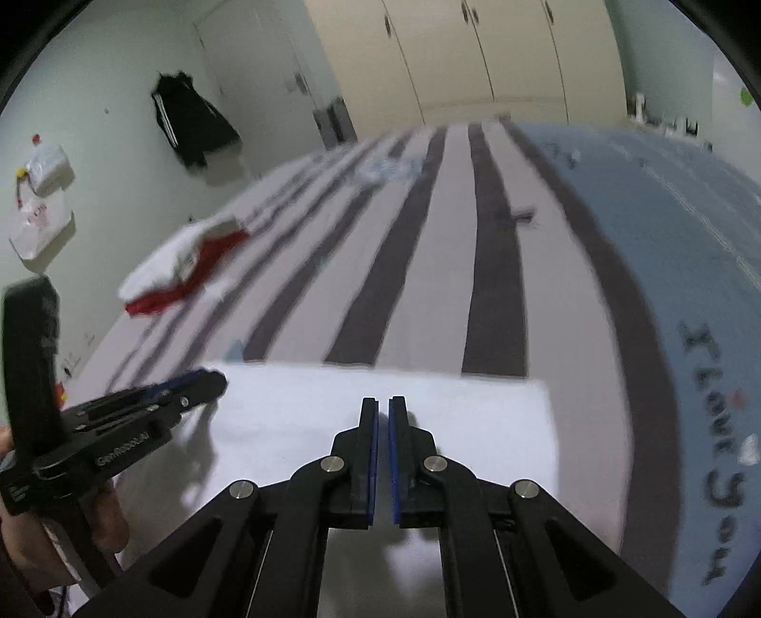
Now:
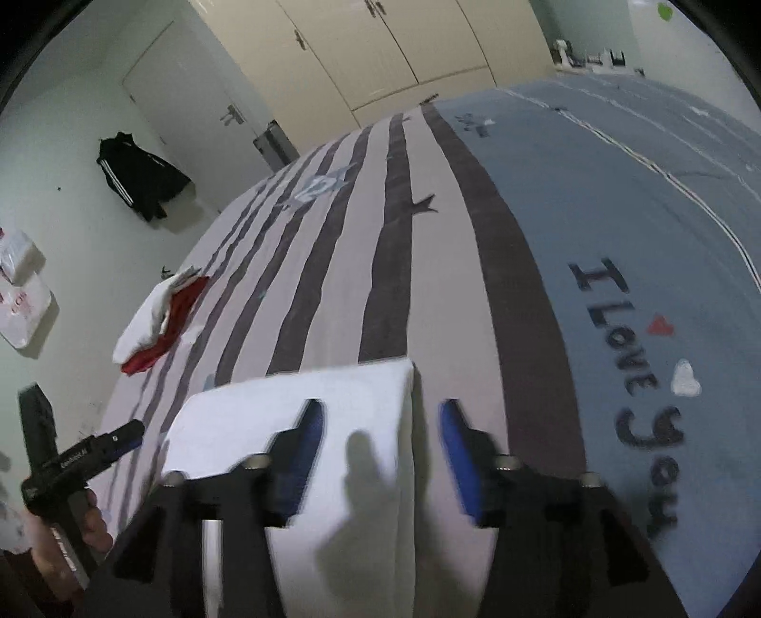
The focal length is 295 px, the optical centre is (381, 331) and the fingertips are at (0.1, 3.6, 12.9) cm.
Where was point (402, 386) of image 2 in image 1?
[544, 417]
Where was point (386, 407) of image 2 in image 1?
[532, 434]
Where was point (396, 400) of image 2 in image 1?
[545, 430]
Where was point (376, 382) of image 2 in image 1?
[510, 404]
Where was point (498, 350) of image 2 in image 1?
[627, 393]
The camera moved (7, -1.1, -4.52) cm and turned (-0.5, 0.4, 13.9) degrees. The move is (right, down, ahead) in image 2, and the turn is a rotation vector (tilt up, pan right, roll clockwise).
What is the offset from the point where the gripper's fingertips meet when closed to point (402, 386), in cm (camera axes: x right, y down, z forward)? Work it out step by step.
Match in image 1: (544, 417)
Lens distortion: too large to triangulate
Estimated depth: about 16.7 cm
Right of the camera = (x - centre x) * depth / focal length = (402 - 381) * 16.7 / 295 = 1.2 cm
Down from the camera = (y - centre y) * depth / focal length = (386 - 331) * 16.7 / 295 = 3.1 cm
From the fingertips = (right, down, depth) - fingertips = (1.2, 3.1, 16.7) - (0.1, 3.6, 12.9) = (1.1, -0.5, 3.8) cm
Between the fingers? no
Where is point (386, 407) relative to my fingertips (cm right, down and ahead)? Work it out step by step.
Match in image 1: (532, 434)
Lens distortion: too large to triangulate
Estimated depth: about 15.9 cm
Right of the camera = (x - centre x) * depth / focal length = (386 - 381) * 15.9 / 295 = 0.3 cm
Down from the camera = (y - centre y) * depth / focal length = (407 - 331) * 15.9 / 295 = 4.1 cm
From the fingertips = (right, down, depth) - fingertips = (0.3, 4.1, 15.9) - (0.1, 3.6, 12.9) = (0.2, 0.5, 3.0) cm
Between the fingers? no
